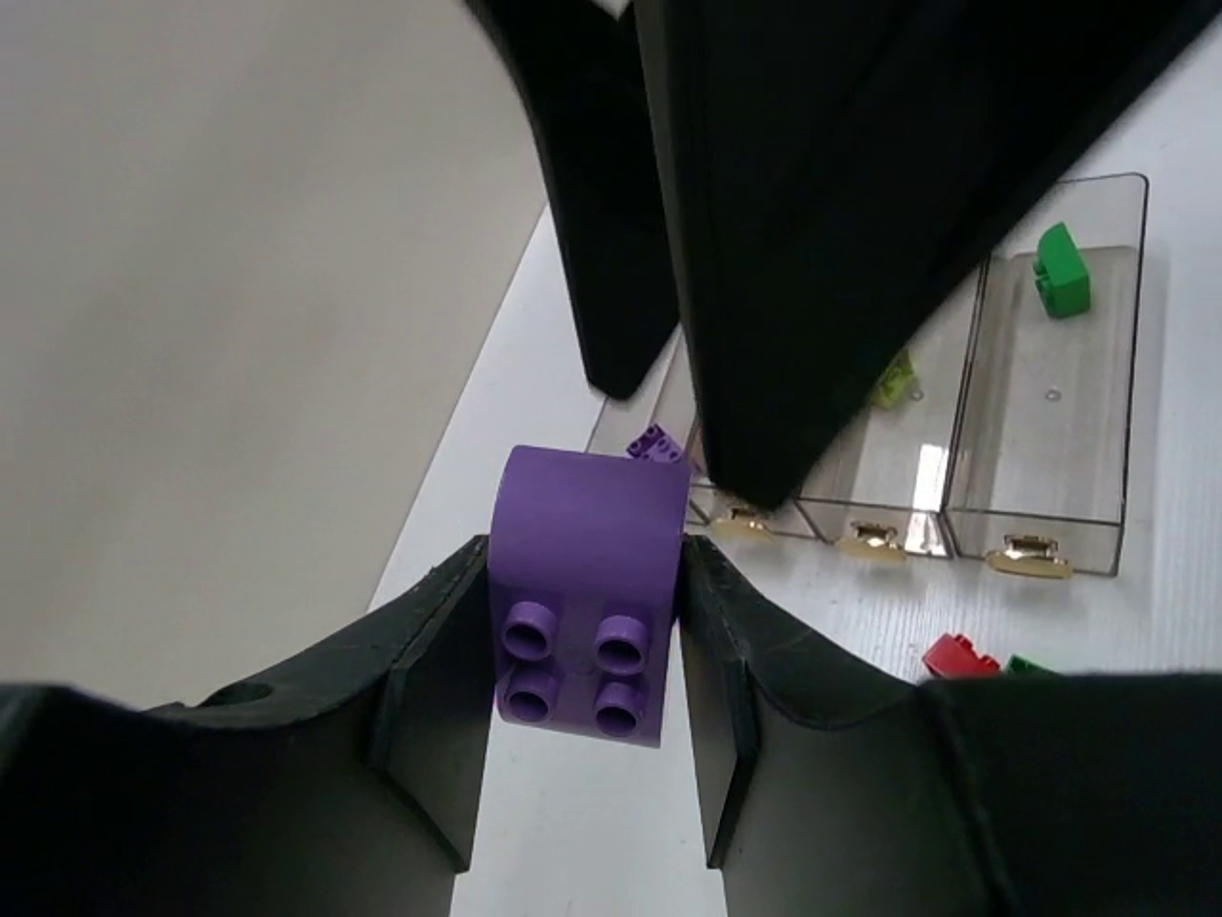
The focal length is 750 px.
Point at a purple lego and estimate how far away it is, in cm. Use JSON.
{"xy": [587, 526], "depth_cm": 12.1}
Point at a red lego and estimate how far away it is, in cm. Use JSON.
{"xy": [951, 658], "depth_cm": 37.7}
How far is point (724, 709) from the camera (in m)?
0.084
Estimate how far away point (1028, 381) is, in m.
0.456
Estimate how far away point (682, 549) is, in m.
0.132
